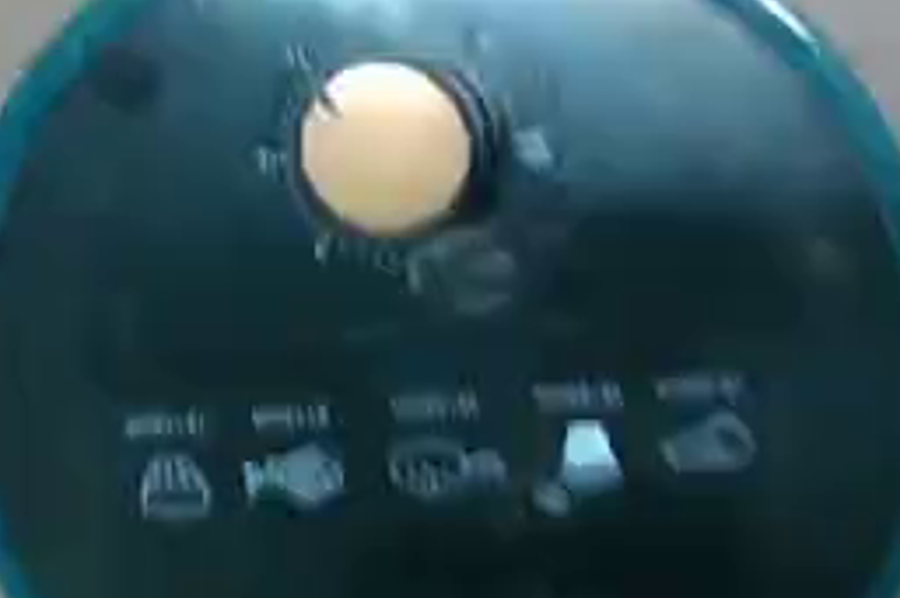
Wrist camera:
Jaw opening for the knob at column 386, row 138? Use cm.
3.2 cm

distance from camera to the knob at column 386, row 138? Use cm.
24.6 cm

